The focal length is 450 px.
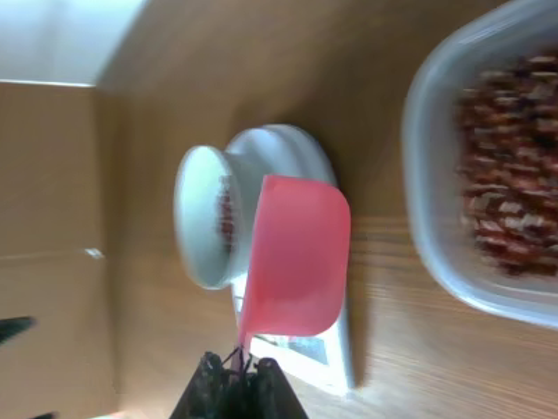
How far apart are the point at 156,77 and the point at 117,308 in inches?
21.76

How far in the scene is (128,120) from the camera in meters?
0.845

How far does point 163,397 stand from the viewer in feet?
2.514

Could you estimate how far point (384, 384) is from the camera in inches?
13.21

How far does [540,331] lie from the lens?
0.242 metres

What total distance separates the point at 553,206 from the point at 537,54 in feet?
0.201

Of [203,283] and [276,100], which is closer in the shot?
[203,283]

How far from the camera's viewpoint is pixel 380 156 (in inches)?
12.87

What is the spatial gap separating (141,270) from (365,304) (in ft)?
1.905

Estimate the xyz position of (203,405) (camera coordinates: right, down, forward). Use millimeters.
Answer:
(-12, 30, 69)

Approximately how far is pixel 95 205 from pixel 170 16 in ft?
1.987

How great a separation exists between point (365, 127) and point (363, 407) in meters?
0.215

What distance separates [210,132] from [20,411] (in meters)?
0.878

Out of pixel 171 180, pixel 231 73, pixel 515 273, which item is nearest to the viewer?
pixel 515 273

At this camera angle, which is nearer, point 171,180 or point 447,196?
point 447,196

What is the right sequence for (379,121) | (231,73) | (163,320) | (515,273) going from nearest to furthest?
(515,273), (379,121), (231,73), (163,320)

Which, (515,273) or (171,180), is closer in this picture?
(515,273)

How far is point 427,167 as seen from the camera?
20.9cm

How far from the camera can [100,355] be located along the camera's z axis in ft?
3.582

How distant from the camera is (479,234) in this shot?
20.7 centimetres

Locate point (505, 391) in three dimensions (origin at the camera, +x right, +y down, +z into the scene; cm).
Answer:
(12.7, 10.2, 25.9)

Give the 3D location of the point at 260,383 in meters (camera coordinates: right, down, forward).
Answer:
(-0.003, 0.030, 0.078)

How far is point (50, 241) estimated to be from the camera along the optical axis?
1.041 m
